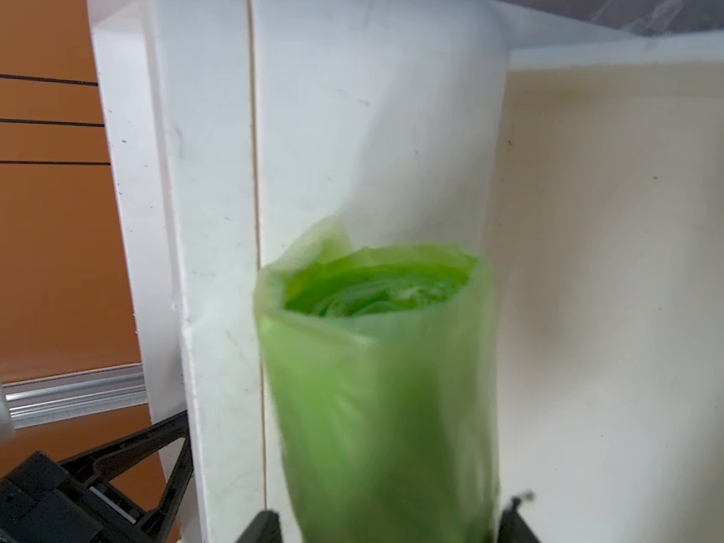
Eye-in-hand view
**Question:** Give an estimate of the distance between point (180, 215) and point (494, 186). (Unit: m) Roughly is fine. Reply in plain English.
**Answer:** A straight line from point (180, 215) to point (494, 186) would be 0.10 metres long.

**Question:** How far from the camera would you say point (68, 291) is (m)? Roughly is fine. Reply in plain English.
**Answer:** In camera coordinates, point (68, 291) has a depth of 0.50 metres.

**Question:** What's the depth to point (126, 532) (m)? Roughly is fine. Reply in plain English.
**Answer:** Looking through the camera, point (126, 532) is about 0.20 metres away.

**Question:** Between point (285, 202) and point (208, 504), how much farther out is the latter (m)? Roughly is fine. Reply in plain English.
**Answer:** The depth gap between point (285, 202) and the farther point (208, 504) is 0.02 metres.

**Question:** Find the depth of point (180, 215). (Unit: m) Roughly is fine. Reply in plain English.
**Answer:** The range from the camera to point (180, 215) is 0.11 metres.

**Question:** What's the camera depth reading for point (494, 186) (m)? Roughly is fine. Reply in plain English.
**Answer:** The image puts point (494, 186) at a depth of 0.14 metres.

